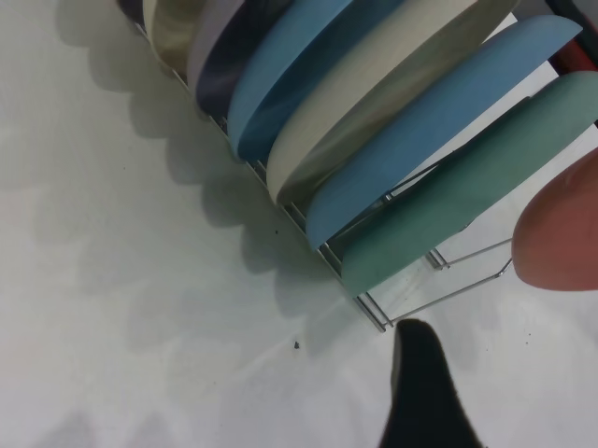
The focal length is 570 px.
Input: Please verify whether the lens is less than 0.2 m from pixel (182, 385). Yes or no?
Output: No.
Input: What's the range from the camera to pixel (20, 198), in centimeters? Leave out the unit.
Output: 31
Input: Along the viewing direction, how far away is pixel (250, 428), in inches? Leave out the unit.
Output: 13
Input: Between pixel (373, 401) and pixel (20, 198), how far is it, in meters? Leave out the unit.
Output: 0.24
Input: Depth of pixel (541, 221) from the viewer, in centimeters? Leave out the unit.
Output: 30
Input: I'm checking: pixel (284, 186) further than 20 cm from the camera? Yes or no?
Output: Yes.
